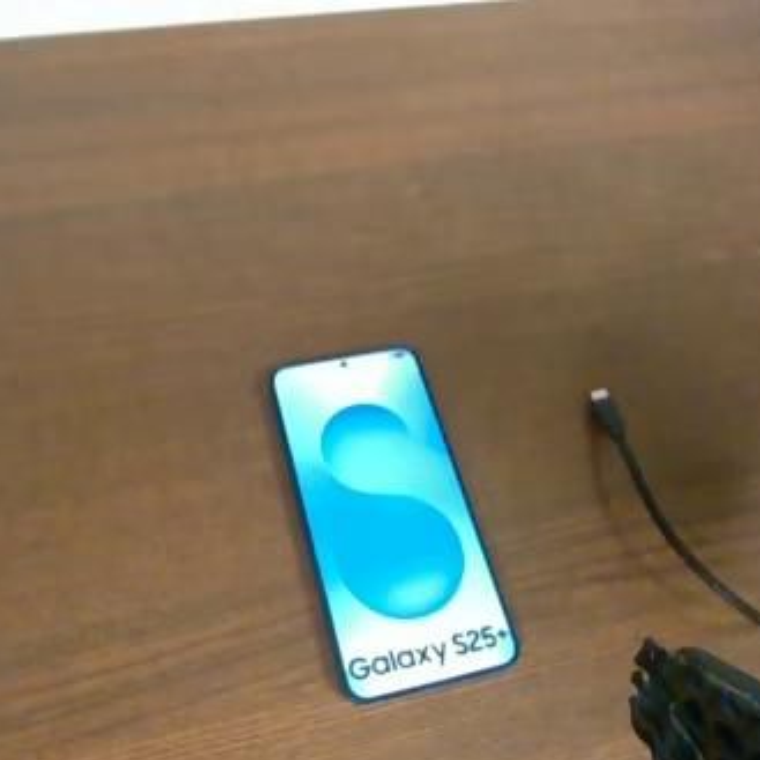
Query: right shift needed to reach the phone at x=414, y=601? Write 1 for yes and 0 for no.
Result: 1
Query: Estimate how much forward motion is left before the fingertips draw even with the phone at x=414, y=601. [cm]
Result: approx. 18 centimeters
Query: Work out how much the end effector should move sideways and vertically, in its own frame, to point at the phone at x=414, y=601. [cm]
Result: 4 centimeters right, 14 centimeters down
